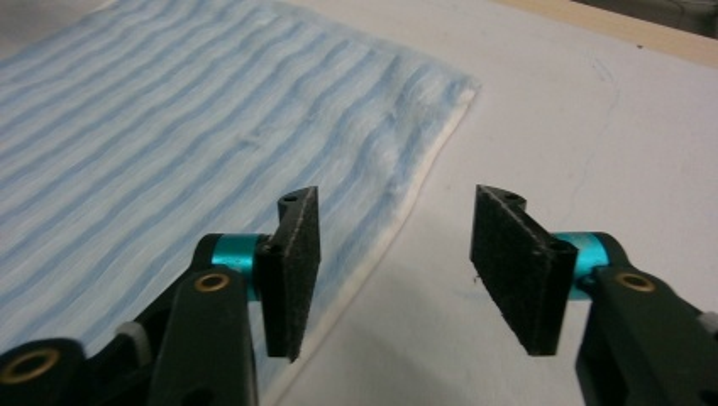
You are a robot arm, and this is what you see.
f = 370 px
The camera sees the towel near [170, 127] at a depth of 18.3 centimeters.
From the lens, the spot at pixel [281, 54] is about 21.4 centimeters away.
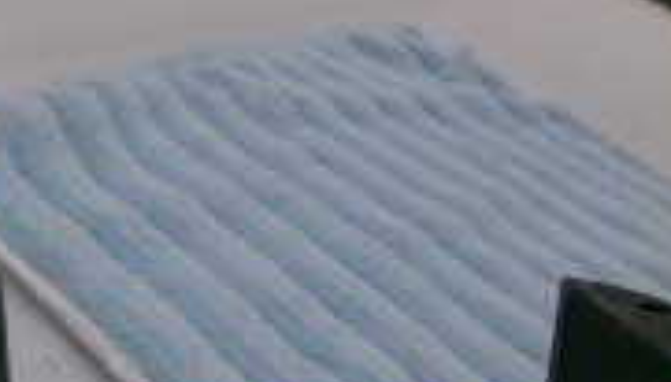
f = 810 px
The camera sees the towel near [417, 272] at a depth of 24.5 centimeters.
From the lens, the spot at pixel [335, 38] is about 39.0 centimeters away.
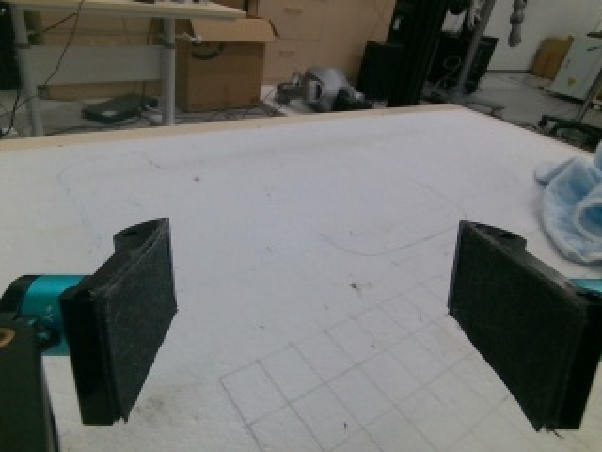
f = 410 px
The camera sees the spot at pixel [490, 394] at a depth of 18.7 centimeters.
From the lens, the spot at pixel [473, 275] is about 9.6 centimeters away.
